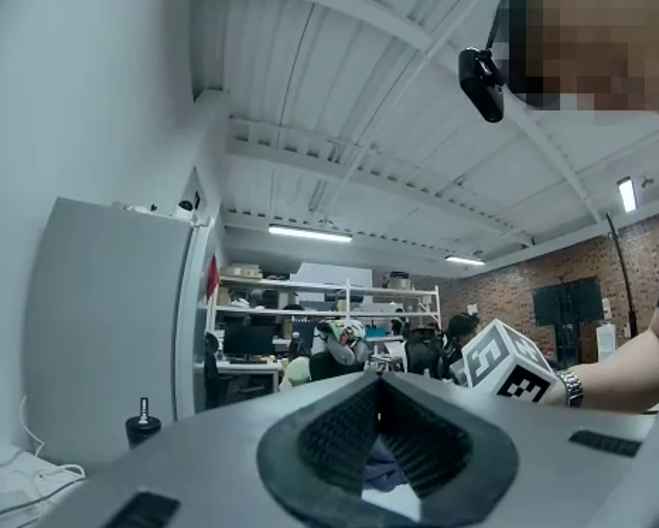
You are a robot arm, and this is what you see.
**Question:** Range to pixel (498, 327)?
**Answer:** 16.8 centimeters

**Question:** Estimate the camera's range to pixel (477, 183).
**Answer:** 218.9 centimeters

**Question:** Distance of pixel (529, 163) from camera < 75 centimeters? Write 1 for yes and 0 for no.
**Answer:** 0

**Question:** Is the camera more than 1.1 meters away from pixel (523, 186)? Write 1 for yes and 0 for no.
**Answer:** 1

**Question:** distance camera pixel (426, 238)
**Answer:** 388.6 centimeters

